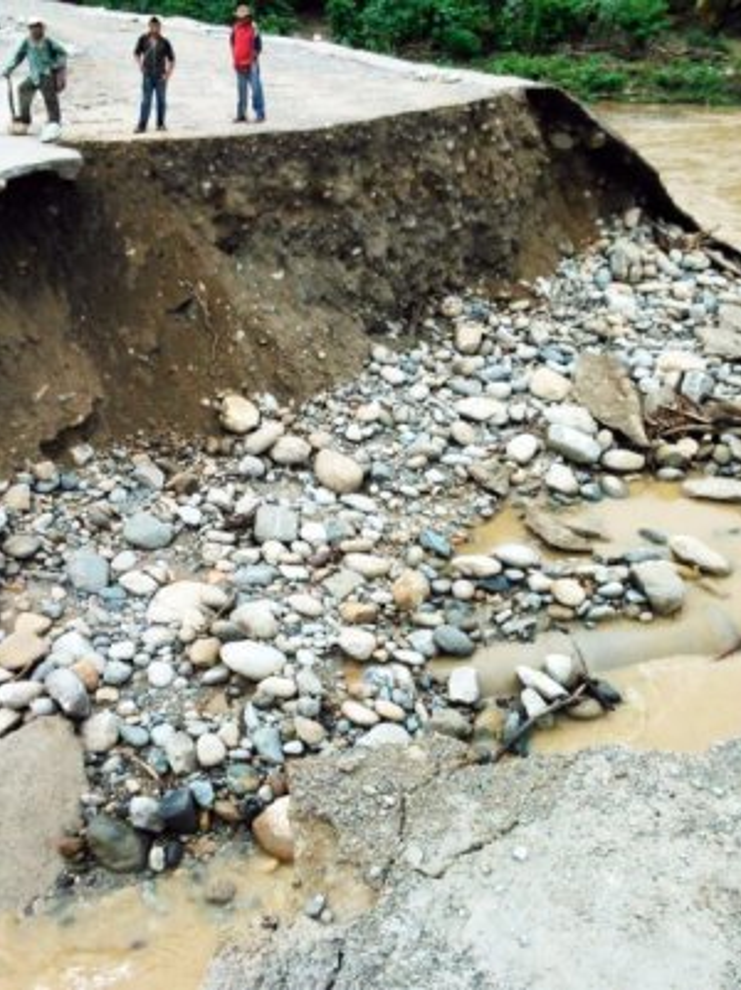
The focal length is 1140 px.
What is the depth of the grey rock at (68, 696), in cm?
548.8
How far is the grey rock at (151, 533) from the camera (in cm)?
667.4
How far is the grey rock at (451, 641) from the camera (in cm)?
621.1
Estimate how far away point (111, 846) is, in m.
5.012
